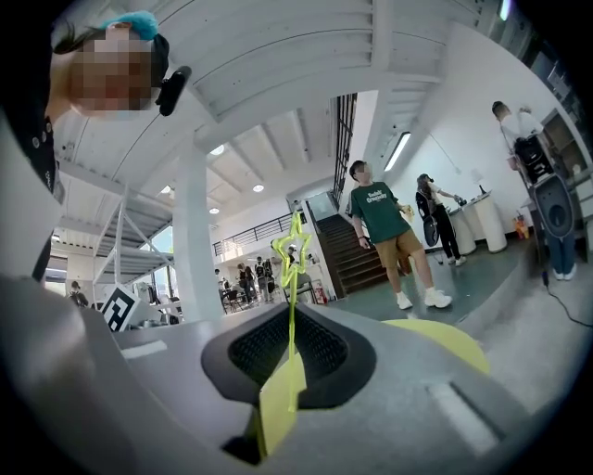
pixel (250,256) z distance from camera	664.9 cm
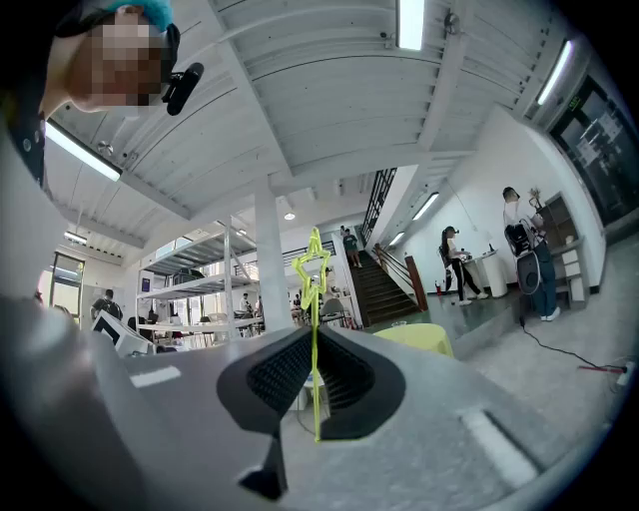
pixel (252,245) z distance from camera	162.9 cm
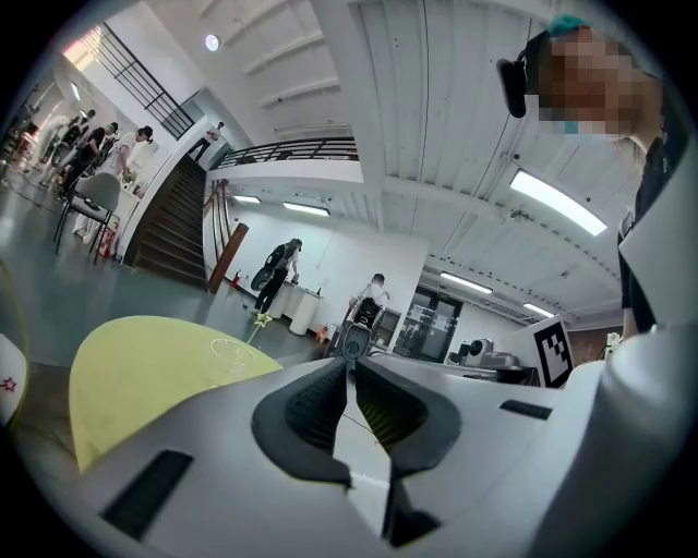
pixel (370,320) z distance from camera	207.9 cm
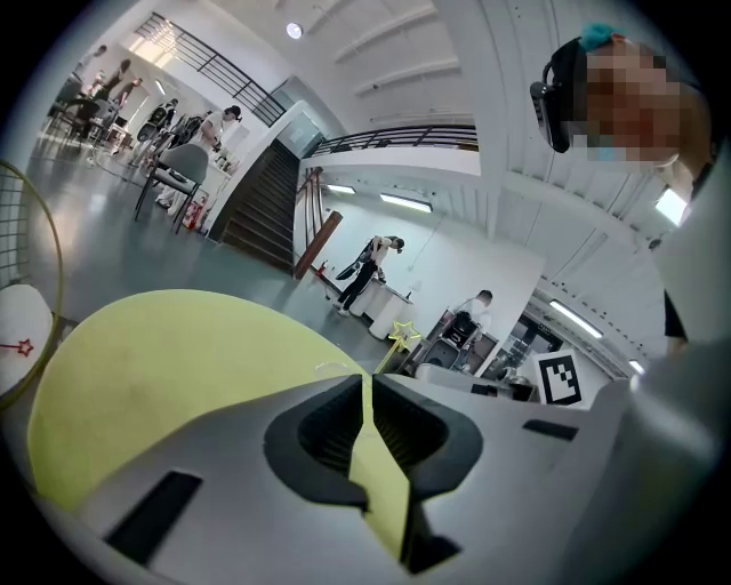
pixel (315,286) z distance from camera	300.2 cm
